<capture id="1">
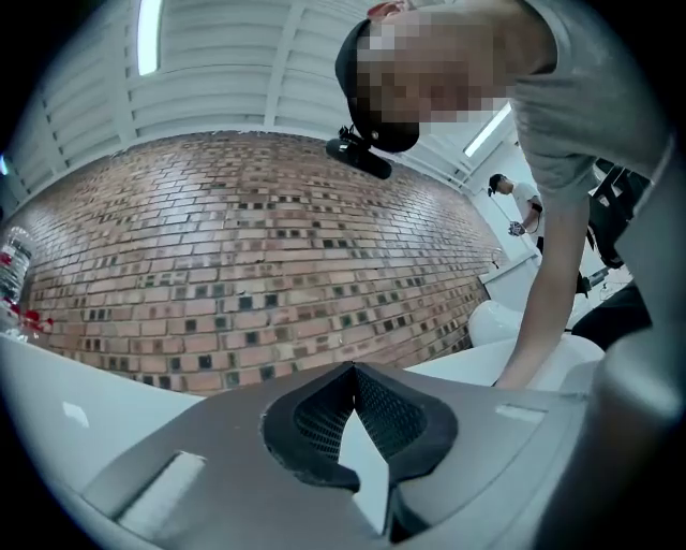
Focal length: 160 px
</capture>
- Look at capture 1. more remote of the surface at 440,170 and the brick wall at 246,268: the surface at 440,170
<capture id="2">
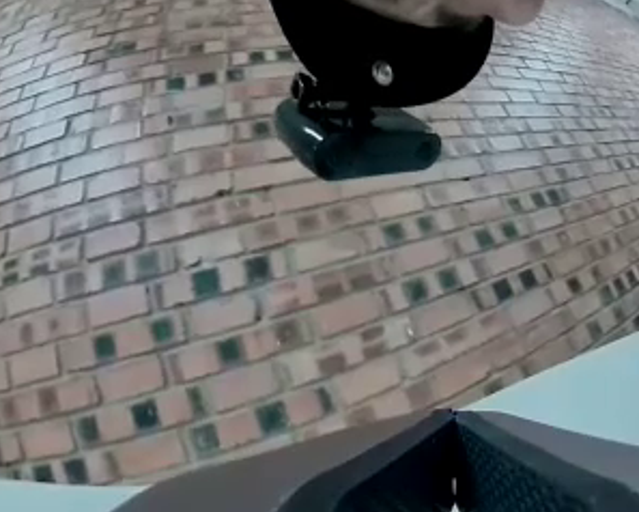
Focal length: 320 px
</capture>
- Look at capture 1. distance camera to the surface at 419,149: 1748 mm
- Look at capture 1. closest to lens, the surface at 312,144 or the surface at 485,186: the surface at 312,144
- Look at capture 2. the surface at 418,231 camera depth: 626 mm
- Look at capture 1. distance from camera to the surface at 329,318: 585 mm
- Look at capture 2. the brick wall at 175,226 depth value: 609 mm
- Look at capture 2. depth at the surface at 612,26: 1218 mm
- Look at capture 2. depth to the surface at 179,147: 666 mm
